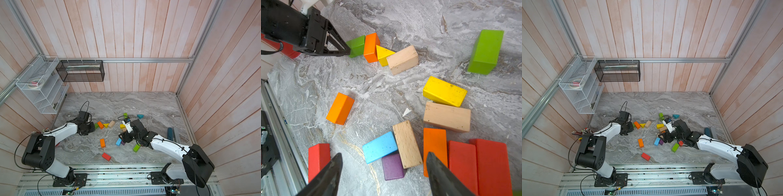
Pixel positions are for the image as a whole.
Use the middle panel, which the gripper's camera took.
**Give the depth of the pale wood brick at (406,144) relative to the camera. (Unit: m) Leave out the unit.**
0.169

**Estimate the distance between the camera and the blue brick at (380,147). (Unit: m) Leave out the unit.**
0.178

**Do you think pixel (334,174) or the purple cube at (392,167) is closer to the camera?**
pixel (334,174)

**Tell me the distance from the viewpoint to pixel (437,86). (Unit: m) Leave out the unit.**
0.186

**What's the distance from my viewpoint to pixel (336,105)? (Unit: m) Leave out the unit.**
0.231

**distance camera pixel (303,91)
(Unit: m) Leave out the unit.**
0.318

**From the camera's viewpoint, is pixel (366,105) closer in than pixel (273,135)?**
Yep.

